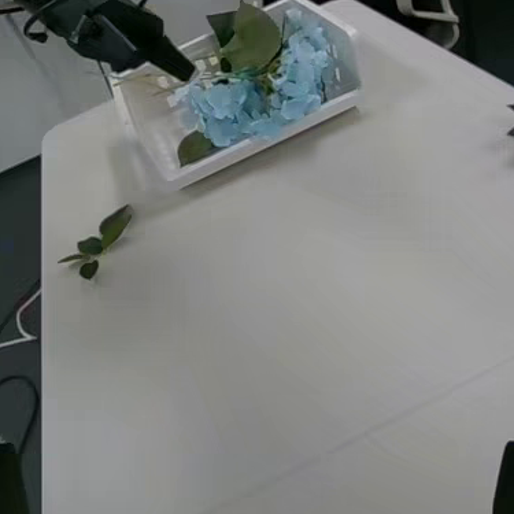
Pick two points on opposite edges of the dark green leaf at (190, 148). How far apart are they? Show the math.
True size: about 5.6 cm
Endpoints: (178, 155), (209, 139)
Size in the image = sqrt((209 - 178)^2 + (155 - 139)^2) = 35 px
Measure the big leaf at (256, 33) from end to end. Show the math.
True size: about 10.2 cm
Endpoints: (243, 69), (264, 13)
Size in the image = sqrt((264 - 243)^2 + (69 - 13)^2) = 60 px
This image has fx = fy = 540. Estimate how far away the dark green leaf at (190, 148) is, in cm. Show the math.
Distance from the camera = focal length * true size / size in the image = 540 * 5.6 / 35 = 86.4 cm
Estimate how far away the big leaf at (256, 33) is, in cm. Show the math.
Distance from the camera = focal length * true size / size in the image = 540 * 10.2 / 60 = 91.8 cm
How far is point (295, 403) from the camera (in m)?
0.509
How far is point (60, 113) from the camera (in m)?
2.603
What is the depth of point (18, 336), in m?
1.808
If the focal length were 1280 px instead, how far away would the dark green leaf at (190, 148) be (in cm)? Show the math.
Distance from the camera = focal length * true size / size in the image = 1280 * 5.6 / 35 = 204.8 cm
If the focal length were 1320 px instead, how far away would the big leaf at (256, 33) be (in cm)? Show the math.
Distance from the camera = focal length * true size / size in the image = 1320 * 10.2 / 60 = 224.4 cm
